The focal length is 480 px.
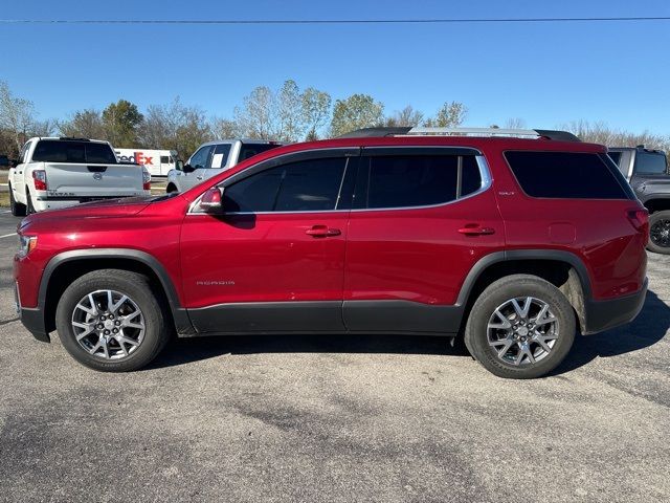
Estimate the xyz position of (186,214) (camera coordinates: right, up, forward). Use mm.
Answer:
(-1128, 283, 3680)

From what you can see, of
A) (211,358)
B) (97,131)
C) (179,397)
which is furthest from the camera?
(97,131)

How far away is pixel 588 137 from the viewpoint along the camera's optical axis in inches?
1753

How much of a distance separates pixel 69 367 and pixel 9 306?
2.21 metres

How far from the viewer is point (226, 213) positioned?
3.66 metres

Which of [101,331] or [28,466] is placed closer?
[28,466]

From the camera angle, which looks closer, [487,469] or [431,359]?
[487,469]

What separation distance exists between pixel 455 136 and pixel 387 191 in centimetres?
78

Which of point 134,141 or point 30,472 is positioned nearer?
point 30,472

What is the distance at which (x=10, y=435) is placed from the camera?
2943mm

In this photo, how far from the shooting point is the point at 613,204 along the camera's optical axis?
12.4ft

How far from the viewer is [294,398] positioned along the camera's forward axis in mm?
3439

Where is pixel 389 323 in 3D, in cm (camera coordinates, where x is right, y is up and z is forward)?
(43, -56, 375)

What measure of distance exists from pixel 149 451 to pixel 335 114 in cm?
4193

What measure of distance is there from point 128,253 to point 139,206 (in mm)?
425

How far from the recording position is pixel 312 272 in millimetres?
3648

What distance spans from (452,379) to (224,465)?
189cm

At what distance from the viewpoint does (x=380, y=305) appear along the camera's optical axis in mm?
3695

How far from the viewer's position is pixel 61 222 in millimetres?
3742

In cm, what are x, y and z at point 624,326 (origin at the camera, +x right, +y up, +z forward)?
(307, -79, 513)

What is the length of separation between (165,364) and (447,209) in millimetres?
2606

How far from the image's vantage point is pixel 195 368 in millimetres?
3943

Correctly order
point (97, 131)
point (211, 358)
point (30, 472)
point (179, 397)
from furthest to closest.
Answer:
point (97, 131), point (211, 358), point (179, 397), point (30, 472)
